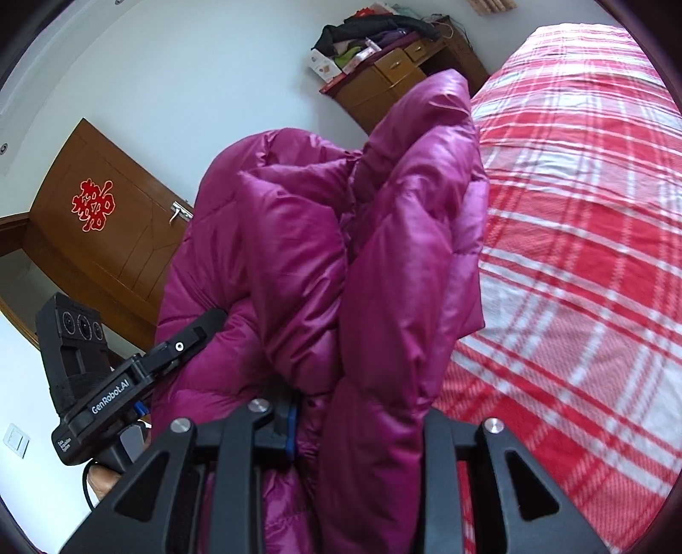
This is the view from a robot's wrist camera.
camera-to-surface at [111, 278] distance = 1229 mm
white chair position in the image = White chair not visible
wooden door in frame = YES
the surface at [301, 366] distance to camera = 81 mm
